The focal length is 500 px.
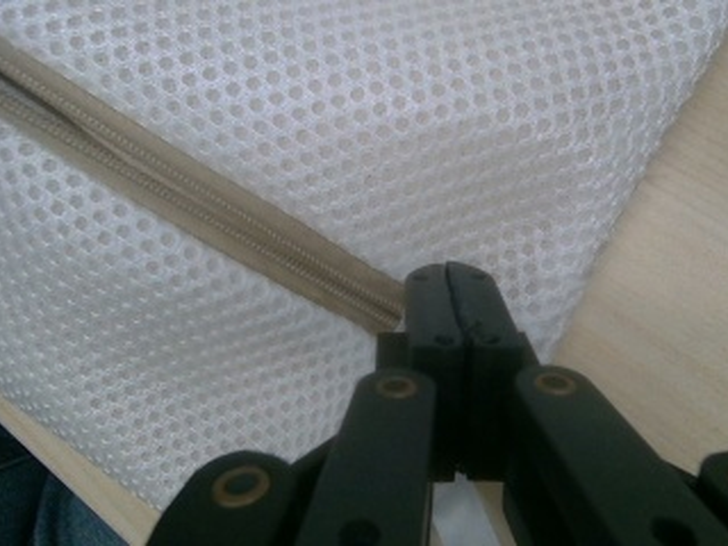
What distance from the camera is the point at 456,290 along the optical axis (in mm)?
83

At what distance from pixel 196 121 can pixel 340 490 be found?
82 millimetres

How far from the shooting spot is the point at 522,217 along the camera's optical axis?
0.342 feet

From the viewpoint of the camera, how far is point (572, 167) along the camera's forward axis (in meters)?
0.106

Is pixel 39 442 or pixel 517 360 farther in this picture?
pixel 39 442

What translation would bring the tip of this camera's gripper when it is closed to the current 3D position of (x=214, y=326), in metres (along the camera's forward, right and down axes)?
(0.005, -0.051, 0.006)

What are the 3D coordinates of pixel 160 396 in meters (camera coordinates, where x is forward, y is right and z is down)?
(0.122, -0.048, 0.030)

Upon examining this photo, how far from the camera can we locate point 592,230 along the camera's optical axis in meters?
0.106

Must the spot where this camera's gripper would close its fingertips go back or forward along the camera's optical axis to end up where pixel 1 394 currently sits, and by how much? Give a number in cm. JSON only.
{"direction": "forward", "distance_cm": 2.4}

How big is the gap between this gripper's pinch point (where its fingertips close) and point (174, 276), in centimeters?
6.1

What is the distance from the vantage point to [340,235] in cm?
10.0

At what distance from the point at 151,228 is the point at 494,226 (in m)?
0.071

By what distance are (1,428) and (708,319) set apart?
0.926 ft

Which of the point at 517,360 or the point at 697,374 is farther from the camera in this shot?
the point at 697,374

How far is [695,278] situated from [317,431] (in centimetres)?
8.6

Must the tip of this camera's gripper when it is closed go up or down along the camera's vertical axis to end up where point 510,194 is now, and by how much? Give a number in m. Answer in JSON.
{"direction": "up", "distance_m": 0.023}

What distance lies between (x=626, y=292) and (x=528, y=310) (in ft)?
0.091

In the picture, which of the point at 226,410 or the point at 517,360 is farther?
the point at 226,410

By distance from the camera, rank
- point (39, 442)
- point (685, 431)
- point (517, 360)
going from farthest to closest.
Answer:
point (39, 442), point (685, 431), point (517, 360)

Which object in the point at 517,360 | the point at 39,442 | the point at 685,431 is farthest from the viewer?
the point at 39,442

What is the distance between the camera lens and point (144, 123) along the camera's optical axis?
0.109 metres

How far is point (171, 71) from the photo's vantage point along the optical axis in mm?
112

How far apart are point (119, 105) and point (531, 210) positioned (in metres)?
0.094

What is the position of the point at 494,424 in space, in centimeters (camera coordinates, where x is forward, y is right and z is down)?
(7.0, 1.9, 2.2)

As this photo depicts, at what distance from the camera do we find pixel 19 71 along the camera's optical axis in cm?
11.0

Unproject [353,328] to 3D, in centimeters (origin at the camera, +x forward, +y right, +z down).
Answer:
(9.7, -0.2, 1.1)

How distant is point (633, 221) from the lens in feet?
0.346
